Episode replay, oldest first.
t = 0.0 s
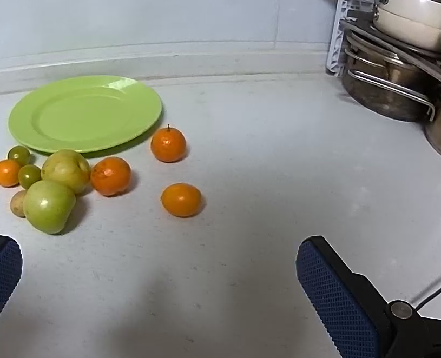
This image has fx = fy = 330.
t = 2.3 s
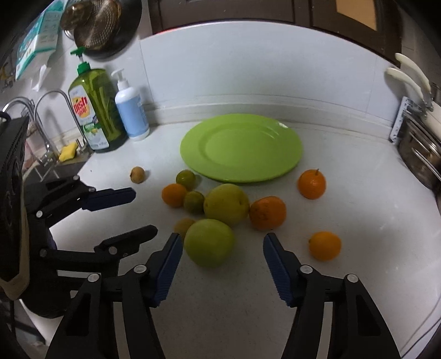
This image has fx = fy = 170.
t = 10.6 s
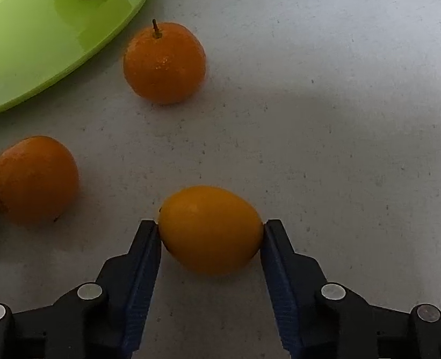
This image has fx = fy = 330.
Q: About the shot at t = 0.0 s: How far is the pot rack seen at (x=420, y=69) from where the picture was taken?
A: 0.474 m.
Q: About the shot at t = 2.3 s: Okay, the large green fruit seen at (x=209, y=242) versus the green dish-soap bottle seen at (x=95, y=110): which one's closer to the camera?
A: The large green fruit.
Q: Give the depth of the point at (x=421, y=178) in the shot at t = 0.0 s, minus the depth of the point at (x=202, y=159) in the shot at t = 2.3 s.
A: 0.145 m.
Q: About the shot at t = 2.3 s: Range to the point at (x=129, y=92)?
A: 0.288 m.
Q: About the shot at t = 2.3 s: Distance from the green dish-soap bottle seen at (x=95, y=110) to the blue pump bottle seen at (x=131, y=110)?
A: 0.091 m.
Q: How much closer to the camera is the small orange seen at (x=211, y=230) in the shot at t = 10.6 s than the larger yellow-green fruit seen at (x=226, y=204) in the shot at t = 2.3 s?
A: 0.068 m.
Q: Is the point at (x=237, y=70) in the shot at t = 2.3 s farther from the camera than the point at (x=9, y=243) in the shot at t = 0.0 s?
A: Yes.
